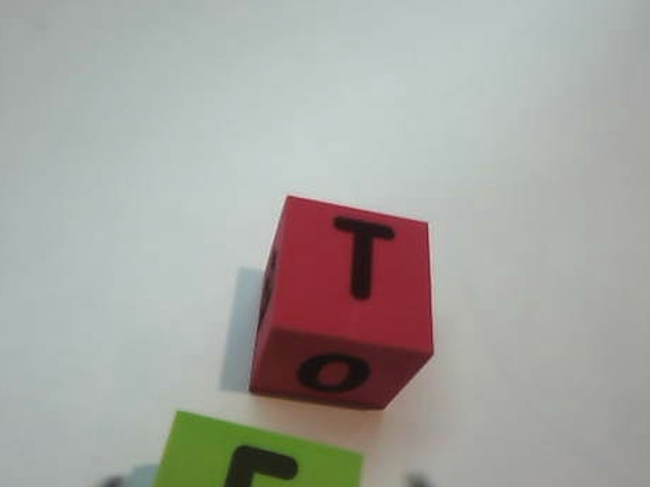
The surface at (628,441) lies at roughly 250 mm from the camera.
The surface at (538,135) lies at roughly 344 mm from the camera.
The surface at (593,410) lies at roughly 254 mm from the camera.
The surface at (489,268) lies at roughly 283 mm from the camera.
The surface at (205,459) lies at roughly 159 mm from the camera.
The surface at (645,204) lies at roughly 333 mm from the camera.
